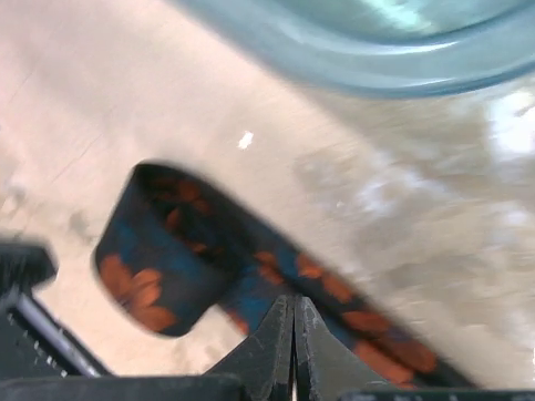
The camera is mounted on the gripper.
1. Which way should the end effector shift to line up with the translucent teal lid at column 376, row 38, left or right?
right
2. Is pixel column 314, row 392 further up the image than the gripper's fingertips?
no
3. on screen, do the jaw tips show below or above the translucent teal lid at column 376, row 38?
below
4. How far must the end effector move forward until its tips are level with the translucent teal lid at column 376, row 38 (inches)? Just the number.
3.9
